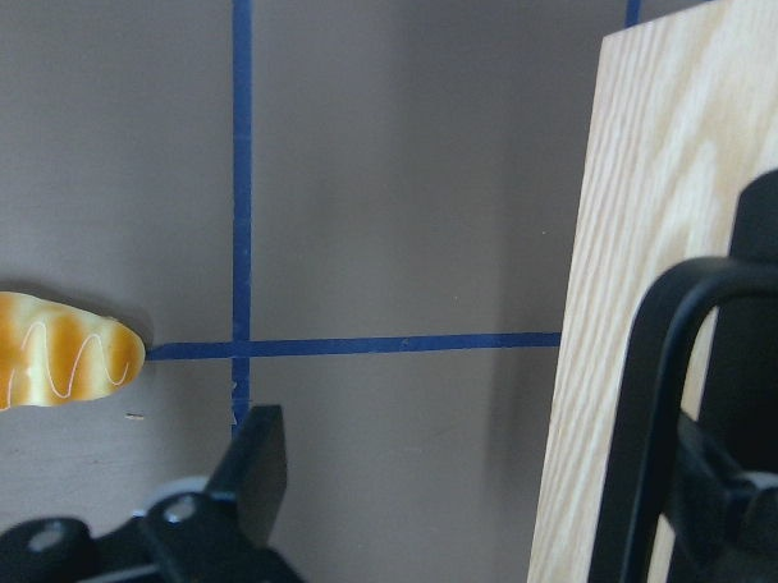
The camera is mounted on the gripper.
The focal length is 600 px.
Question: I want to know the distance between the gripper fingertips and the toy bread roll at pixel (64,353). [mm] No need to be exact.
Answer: 200 mm, roughly.

